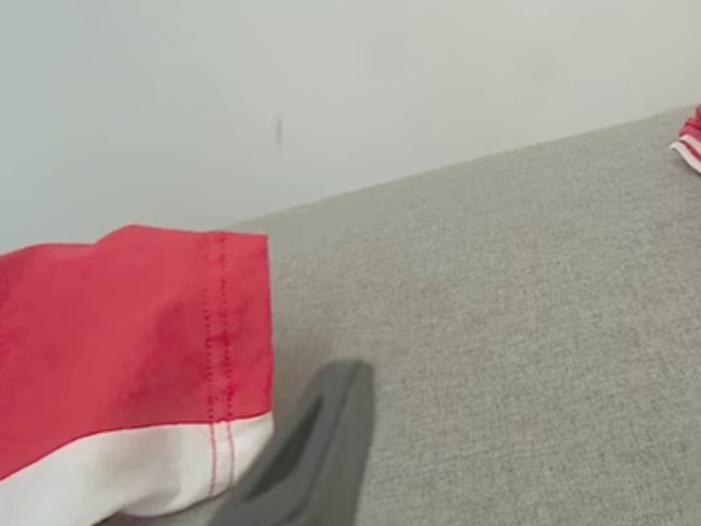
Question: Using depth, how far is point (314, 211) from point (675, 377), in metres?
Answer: about 0.250 m

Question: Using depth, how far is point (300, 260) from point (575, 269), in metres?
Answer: about 0.136 m

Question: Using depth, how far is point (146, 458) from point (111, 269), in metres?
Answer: about 0.065 m

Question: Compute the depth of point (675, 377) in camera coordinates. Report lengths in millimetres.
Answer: about 240 mm

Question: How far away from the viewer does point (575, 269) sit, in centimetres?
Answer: about 31.1 cm

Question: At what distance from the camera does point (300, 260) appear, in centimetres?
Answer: about 40.1 cm

